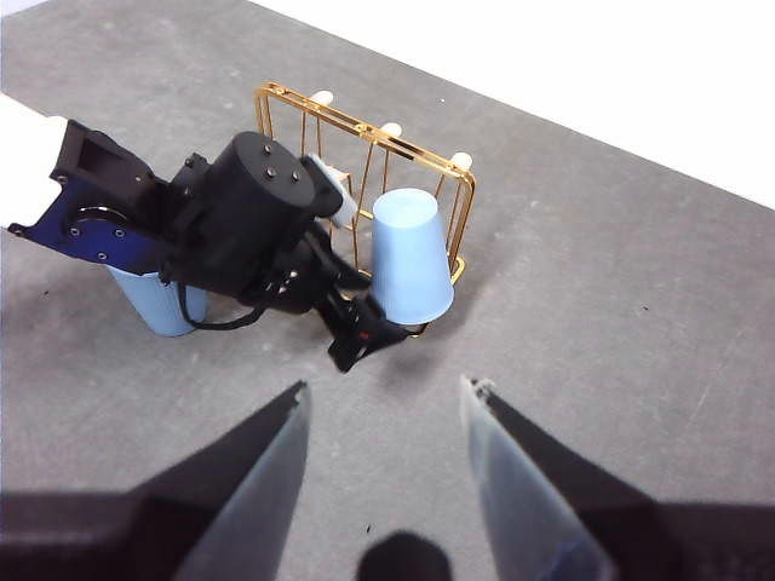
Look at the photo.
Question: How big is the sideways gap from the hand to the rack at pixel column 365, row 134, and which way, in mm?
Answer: Close to 26 millimeters left.

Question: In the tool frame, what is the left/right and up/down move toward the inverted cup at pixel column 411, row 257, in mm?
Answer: Go 12 millimeters right and 65 millimeters down.

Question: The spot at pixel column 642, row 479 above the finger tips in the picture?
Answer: No.

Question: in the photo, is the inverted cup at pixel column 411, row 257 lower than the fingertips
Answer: No.

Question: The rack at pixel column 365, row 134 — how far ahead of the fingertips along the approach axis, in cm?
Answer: I'd say 36 centimeters.

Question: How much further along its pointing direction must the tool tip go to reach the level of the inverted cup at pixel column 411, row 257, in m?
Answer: The inverted cup at pixel column 411, row 257: 0.31 meters.

